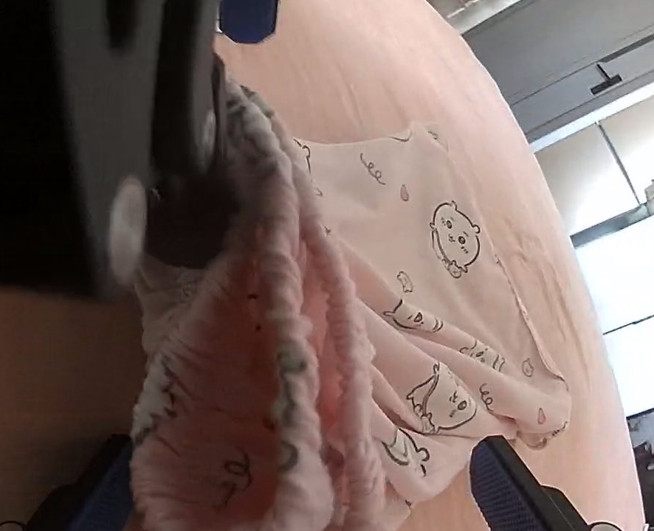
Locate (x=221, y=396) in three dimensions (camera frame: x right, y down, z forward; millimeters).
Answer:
(-20, 24, 81)

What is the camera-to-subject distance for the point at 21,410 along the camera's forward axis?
0.310 ft

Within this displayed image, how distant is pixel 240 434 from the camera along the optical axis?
0.264 feet

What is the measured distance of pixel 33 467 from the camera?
0.295 ft

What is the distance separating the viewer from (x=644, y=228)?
168.1 centimetres

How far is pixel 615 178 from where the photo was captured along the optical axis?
1.649 m

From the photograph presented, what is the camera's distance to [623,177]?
163.2 cm

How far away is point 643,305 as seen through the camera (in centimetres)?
172.9

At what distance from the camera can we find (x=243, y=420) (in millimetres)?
81

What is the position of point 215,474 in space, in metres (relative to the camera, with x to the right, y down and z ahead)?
(-0.021, 0.039, 0.079)

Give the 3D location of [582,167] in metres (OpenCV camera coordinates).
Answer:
(1.085, -0.440, 1.711)

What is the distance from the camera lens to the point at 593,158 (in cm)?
167.8
